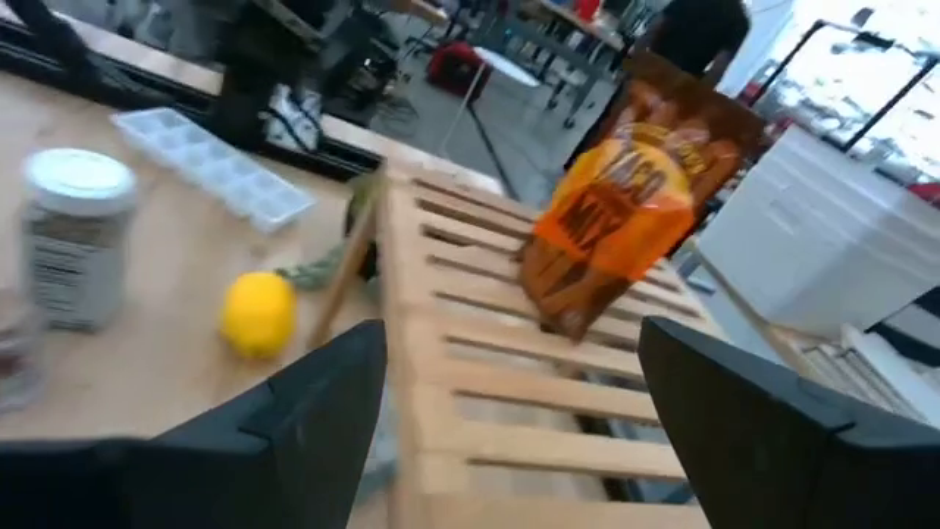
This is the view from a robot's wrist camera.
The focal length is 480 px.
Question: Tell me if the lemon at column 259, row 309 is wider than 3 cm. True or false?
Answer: True.

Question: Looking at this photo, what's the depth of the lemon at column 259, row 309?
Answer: 32 cm.

